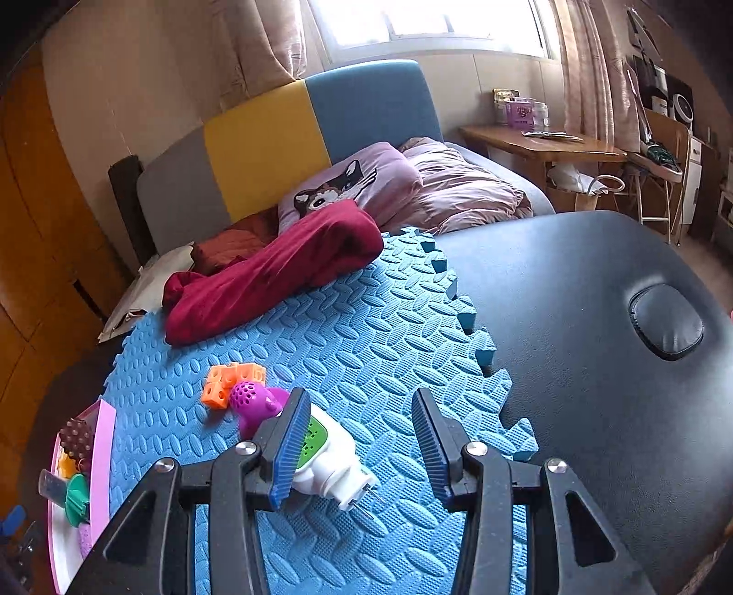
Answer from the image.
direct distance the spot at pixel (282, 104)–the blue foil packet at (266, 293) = Not visible
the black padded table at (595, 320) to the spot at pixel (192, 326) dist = 46.7cm
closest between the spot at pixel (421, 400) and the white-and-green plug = The spot at pixel (421, 400)
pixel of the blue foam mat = (366, 330)
